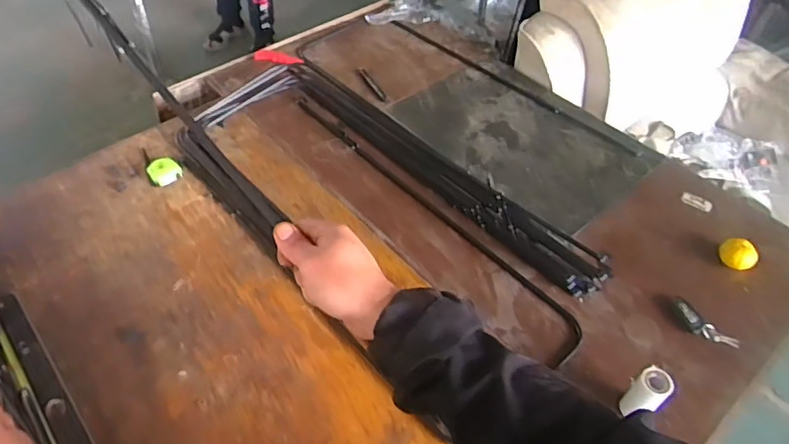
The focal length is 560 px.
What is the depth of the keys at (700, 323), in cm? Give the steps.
Edges: (671, 298), (736, 348)
Real size ≈ 14.9 cm
Size in pixels = √((736 - 671)² + (348 - 298)²) = 82 px
Distance from the camera = focal length × real size / size in pixels = 560 × 14.9 / 82 = 101.8 cm
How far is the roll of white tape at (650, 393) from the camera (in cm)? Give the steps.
Edges: (622, 415), (667, 372)
Real size ≈ 9.7 cm
Size in pixels = √((667 - 622)² + (415 - 372)²) = 62 px
Distance from the camera = focal length × real size / size in pixels = 560 × 9.7 / 62 = 87.6 cm
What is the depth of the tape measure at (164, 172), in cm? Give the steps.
Edges: (149, 178), (178, 163)
Real size ≈ 7.2 cm
Size in pixels = √((178 - 149)² + (178 - 163)²) = 33 px
Distance from the camera = focal length × real size / size in pixels = 560 × 7.2 / 33 = 122.2 cm
